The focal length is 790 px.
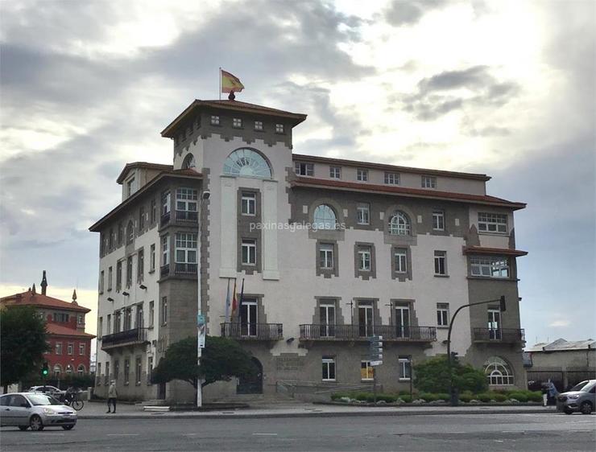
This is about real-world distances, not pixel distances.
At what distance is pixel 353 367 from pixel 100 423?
24743mm

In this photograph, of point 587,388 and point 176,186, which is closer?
point 587,388

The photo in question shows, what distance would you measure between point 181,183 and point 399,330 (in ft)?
60.6

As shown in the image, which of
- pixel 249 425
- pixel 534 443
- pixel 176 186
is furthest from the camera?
pixel 176 186

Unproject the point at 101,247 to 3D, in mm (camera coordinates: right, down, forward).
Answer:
(-17033, 1846, 68562)

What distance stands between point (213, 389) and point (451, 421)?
22089 mm

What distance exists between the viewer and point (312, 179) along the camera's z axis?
5597 centimetres

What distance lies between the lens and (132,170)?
6222cm

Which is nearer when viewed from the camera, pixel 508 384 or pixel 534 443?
pixel 534 443

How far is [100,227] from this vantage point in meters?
67.8

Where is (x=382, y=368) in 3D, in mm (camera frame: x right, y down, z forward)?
(5916, 9953, 55188)

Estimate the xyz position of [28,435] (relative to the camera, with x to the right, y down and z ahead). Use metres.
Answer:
(-8.47, 6.60, 24.92)

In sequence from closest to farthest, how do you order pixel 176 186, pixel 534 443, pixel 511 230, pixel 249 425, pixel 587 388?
pixel 534 443, pixel 249 425, pixel 587 388, pixel 176 186, pixel 511 230

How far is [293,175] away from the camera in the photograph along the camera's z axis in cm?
5516

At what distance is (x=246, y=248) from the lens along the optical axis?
173 ft

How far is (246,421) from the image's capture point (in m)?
33.2

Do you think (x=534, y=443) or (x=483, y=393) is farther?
(x=483, y=393)

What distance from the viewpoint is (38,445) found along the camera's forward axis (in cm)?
2058

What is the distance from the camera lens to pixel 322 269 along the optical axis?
54.9 meters

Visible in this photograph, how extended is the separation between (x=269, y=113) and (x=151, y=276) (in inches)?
545

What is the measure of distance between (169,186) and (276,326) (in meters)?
11.7

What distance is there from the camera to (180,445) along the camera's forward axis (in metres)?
19.7

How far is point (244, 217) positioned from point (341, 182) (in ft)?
27.9
